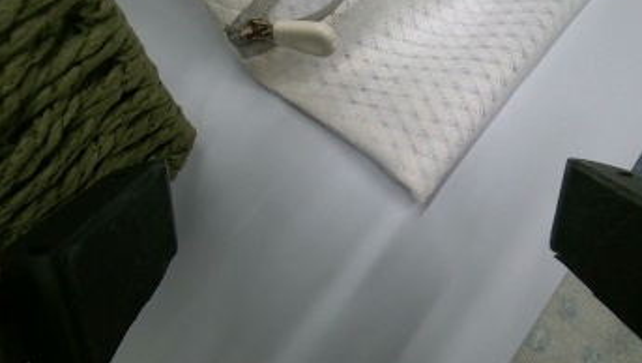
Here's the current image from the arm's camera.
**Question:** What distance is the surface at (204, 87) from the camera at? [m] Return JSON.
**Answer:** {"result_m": 0.14}

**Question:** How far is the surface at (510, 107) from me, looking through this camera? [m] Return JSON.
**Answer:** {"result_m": 0.14}

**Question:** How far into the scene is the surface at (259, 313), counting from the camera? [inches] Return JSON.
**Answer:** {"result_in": 5}

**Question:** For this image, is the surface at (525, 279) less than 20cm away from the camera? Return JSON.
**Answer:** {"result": true}

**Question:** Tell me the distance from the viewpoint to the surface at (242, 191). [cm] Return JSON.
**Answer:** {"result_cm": 13}

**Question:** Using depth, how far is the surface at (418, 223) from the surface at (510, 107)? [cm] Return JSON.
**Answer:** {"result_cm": 6}

